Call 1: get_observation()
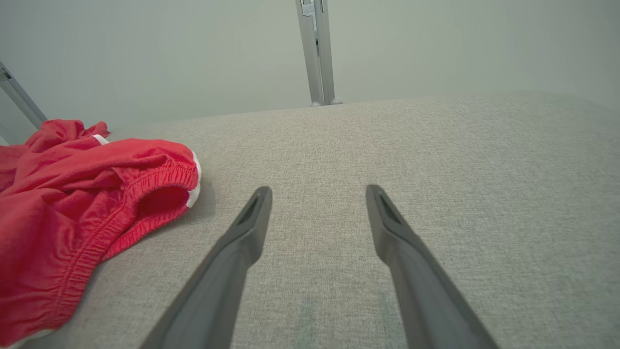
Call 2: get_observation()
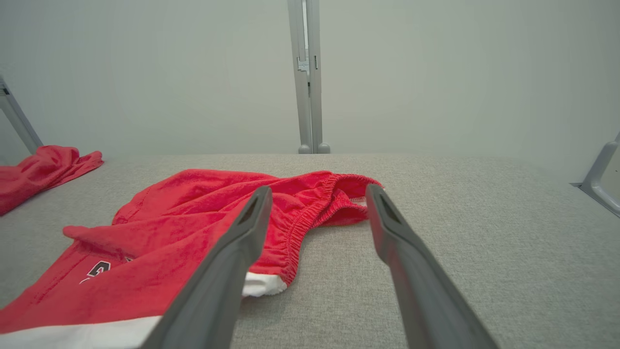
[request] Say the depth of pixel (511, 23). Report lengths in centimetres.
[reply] ~51.8 centimetres.
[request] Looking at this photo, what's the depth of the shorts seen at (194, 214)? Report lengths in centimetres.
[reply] ~25.0 centimetres.
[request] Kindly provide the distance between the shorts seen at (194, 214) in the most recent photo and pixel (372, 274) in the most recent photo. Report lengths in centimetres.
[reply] ~18.8 centimetres.
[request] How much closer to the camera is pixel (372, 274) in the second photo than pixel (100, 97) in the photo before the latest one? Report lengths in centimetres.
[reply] 52.4 centimetres.
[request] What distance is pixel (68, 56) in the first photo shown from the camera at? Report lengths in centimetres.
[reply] ~66.9 centimetres.
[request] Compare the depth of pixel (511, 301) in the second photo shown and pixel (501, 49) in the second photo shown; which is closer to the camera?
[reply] Pixel (511, 301) in the second photo shown.
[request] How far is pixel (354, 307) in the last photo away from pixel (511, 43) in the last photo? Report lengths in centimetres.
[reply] ~69.4 centimetres.
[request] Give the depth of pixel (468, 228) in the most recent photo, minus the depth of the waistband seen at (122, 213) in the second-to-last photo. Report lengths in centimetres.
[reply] 5.5 centimetres.
